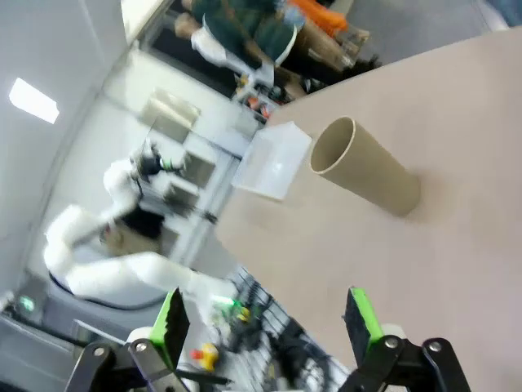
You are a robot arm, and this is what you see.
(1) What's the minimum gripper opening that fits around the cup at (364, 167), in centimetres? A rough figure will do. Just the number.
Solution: 7
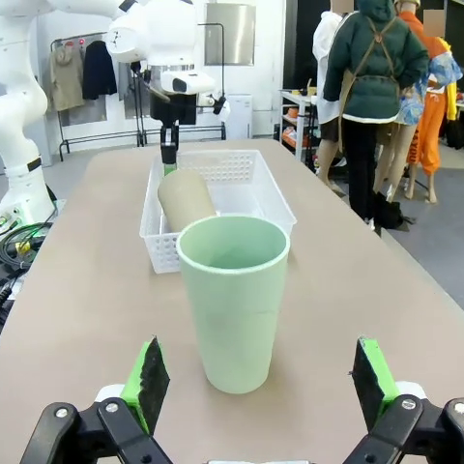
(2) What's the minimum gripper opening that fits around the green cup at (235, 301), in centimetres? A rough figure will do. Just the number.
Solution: 7
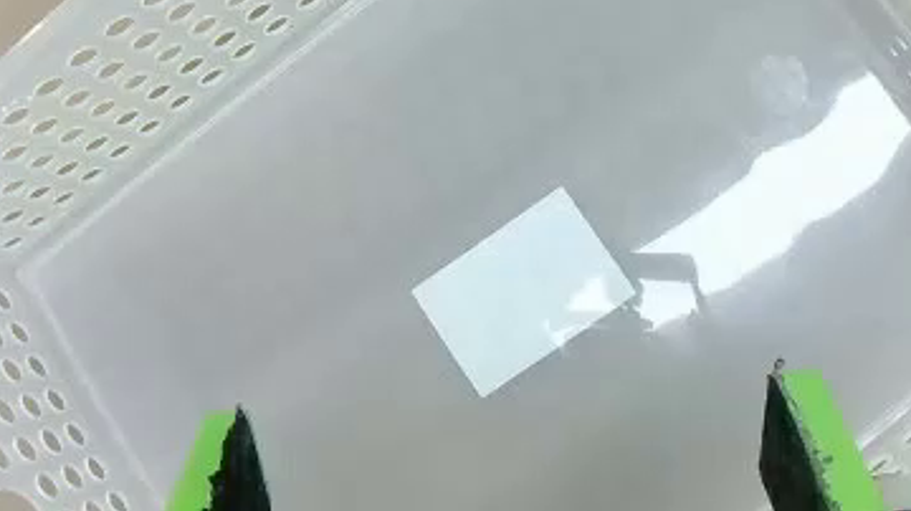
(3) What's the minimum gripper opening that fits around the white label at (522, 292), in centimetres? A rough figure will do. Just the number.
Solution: 3
